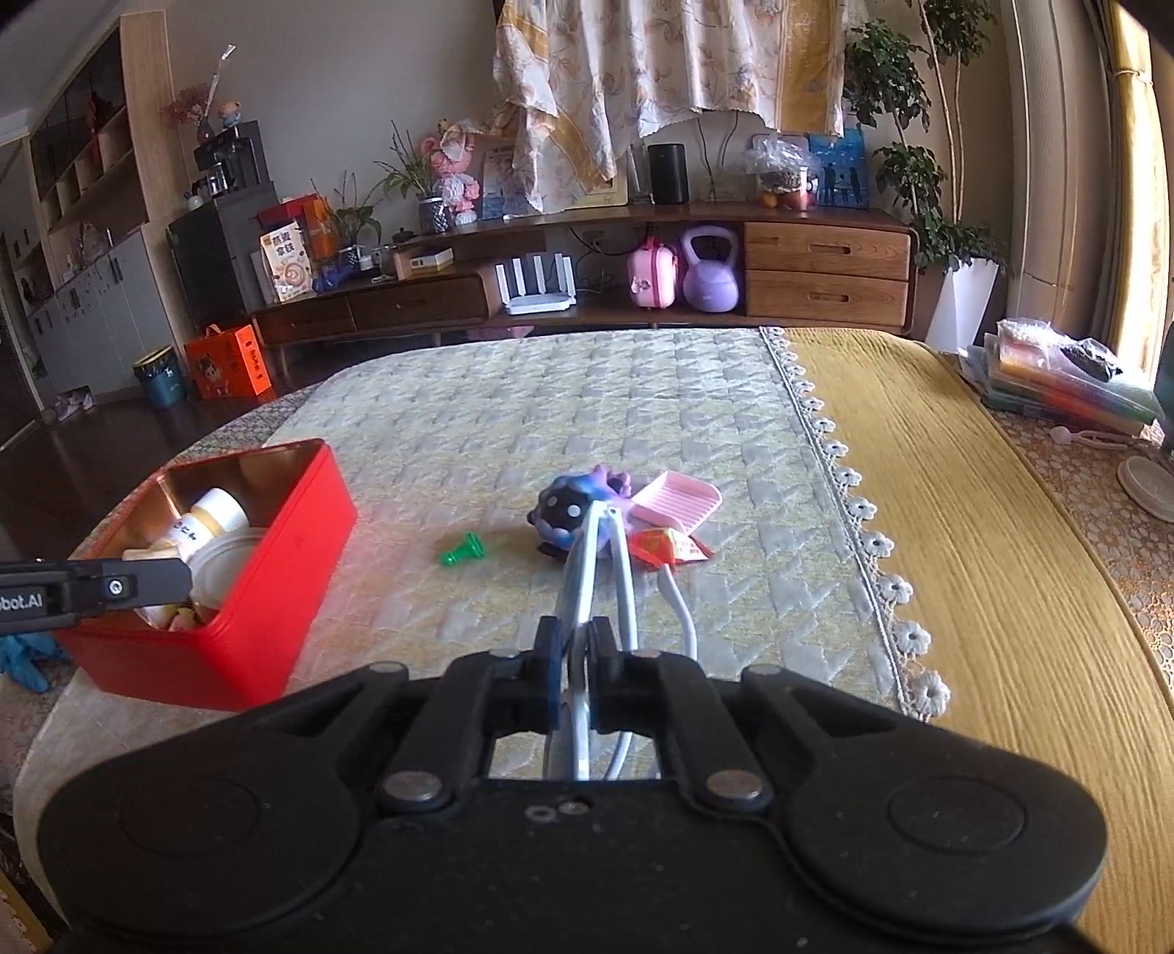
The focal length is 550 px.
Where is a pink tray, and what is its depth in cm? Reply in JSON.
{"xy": [679, 501], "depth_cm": 33.4}
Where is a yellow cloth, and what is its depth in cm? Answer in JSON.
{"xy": [919, 455], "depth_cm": 34.6}
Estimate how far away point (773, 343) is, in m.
0.527
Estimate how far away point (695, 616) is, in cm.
26.4
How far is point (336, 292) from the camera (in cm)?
182.9
